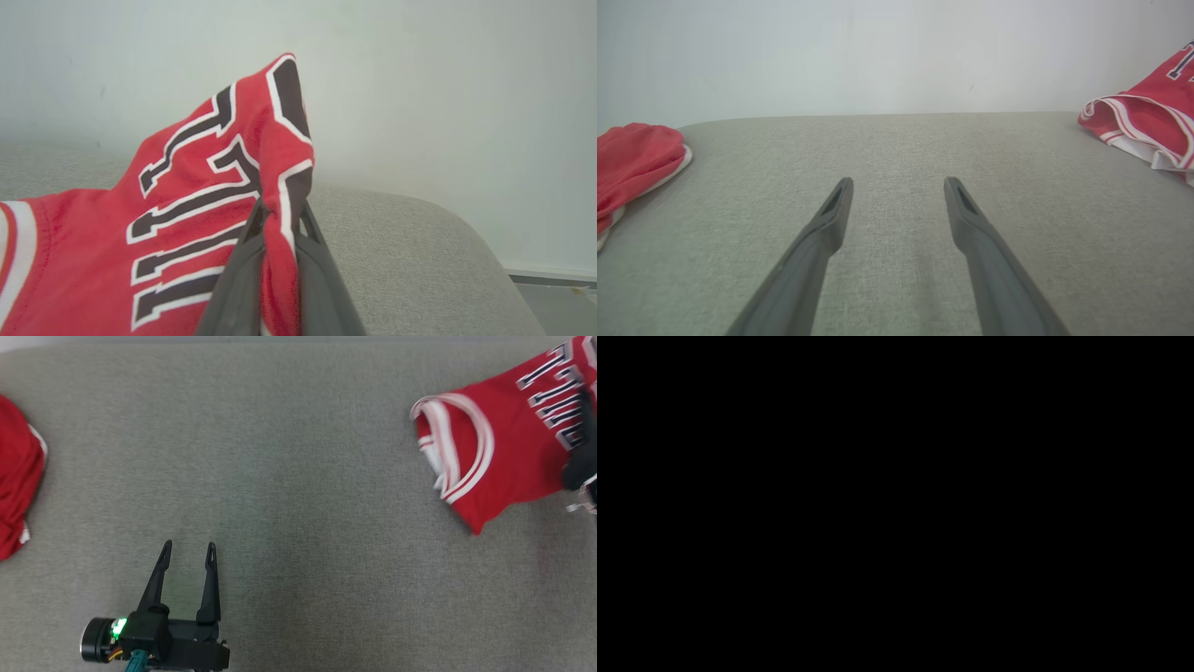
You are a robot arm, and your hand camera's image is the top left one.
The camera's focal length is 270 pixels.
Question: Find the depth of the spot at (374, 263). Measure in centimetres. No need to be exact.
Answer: 23 cm

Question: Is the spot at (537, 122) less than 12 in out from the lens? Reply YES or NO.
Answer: NO

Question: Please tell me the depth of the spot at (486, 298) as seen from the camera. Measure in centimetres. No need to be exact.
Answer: 23 cm

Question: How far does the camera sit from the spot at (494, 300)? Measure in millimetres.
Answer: 232 mm

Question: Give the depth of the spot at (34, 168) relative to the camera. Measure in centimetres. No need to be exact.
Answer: 25 cm

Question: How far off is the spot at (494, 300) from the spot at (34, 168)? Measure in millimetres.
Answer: 455 mm

